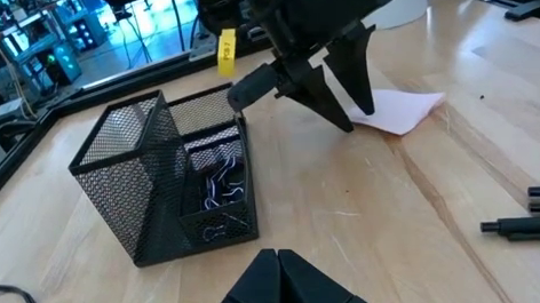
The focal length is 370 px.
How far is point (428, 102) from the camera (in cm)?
34.7
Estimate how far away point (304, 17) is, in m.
0.294
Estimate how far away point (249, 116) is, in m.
0.448
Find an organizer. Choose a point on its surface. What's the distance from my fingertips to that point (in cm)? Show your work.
Where the fingertips would meet: pixel (274, 261), depth ≈ 11.0 cm
Organizer: pixel (159, 145), depth ≈ 28.4 cm
Ahead = object depth − fingertip depth = 28.4 − 11.0 = 17.4 cm
Right of the fingertips ≈ -7.2 cm
Down from the fingertips ≈ -5.8 cm
Total distance = √(ahead² + right² + down²) = √(17.4² + (-7.2)² + (-5.8)²) = 19.7 cm
